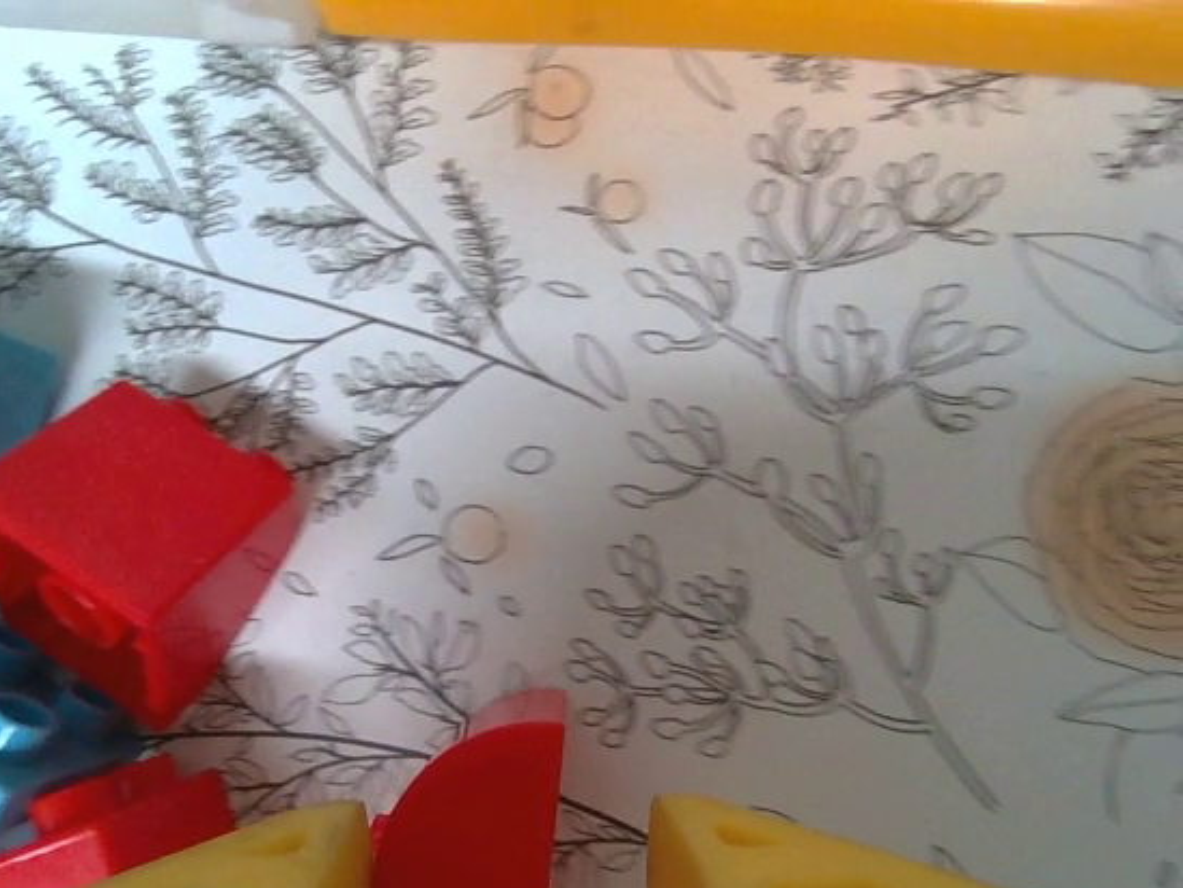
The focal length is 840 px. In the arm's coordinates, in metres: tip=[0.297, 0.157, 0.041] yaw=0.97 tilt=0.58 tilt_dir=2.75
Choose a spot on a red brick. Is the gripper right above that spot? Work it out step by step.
Red brick: pixel (468, 876)
Going straight down, the gripper lands at: (510, 837)
Gap right in the picture ~ -0.005 m
Gap up in the picture ~ -0.005 m
Picture right, in the arm's axes = (cos(yaw), sin(yaw)) = (cos(0.97), sin(0.97)) = (0.565, 0.825)
Picture up, in the arm's axes = (-sin(yaw), cos(yaw)) = (-0.825, 0.565)
Move = gap right * picture right + gap up * picture up = -0.005 * (0.565, 0.825) + (-0.005) * (-0.825, 0.565) = (0.001, -0.007) m
Target = tip + move = (0.297, 0.157) + (0.001, -0.007) = (0.298, 0.150) m
Distance to move = sqrt(0.001**2 + (-0.007)**2) = 0.007 m
Lined up (within 0.02 m)? 0.007 < 0.02, so yes
